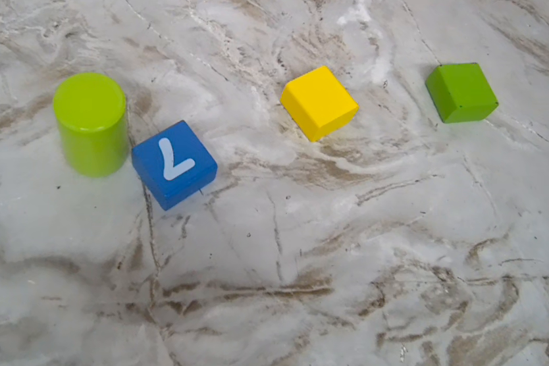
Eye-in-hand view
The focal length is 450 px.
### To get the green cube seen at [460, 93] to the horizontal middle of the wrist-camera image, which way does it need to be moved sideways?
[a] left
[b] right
[a]

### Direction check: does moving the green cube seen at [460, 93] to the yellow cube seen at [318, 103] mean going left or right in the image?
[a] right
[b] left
[b]

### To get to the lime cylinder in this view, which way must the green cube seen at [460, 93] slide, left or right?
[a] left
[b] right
[a]

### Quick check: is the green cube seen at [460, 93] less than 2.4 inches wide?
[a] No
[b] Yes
[b]

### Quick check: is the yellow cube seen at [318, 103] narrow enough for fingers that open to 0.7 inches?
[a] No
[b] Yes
[a]

